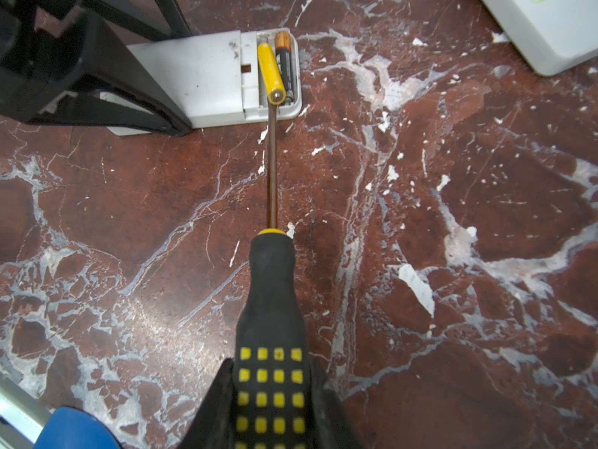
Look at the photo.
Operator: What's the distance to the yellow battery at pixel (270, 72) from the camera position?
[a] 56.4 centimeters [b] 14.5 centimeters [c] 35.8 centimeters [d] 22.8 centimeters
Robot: [b]
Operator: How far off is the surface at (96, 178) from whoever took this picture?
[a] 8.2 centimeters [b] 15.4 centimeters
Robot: [b]
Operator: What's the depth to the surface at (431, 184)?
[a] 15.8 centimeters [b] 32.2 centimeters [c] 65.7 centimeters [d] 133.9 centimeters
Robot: [a]
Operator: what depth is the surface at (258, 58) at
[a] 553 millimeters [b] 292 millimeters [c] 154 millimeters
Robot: [c]
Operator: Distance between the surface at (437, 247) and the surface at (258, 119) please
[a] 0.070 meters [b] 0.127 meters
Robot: [b]
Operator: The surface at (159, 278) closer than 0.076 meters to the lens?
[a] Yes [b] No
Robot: [b]
